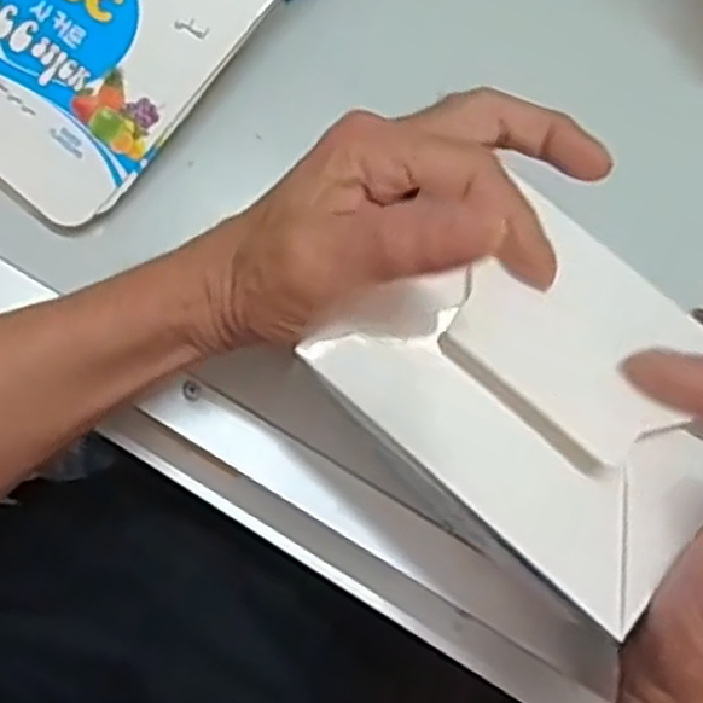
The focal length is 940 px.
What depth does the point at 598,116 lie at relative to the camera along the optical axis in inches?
18.18

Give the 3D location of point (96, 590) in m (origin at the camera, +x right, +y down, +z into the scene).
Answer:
(-0.144, 0.131, 0.539)

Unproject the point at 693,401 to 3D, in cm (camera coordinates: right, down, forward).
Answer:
(10.6, 1.4, 31.6)

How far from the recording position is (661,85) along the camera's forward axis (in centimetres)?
45.8

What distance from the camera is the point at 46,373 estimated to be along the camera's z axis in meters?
0.331

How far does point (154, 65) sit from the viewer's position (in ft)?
1.322

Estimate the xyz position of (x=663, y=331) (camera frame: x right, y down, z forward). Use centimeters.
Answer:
(10.3, -0.9, 33.1)

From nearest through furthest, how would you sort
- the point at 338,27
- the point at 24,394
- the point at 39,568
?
the point at 24,394
the point at 338,27
the point at 39,568

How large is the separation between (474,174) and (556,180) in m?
0.149

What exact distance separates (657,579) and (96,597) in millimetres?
325

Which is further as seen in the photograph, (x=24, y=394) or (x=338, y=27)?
(x=338, y=27)

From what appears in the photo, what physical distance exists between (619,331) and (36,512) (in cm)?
35.5

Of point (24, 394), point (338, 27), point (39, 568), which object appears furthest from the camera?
point (39, 568)

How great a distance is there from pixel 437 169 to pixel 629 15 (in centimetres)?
20.3

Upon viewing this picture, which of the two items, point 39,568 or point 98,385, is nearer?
point 98,385

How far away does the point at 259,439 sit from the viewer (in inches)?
16.24

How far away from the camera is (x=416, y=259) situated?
27.9 cm

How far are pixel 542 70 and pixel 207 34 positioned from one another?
0.171 metres

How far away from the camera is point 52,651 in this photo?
521 mm

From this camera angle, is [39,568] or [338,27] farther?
[39,568]

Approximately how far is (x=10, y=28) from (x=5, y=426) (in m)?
0.192

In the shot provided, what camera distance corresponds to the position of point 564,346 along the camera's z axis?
1.076 feet

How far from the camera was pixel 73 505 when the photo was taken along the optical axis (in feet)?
1.791
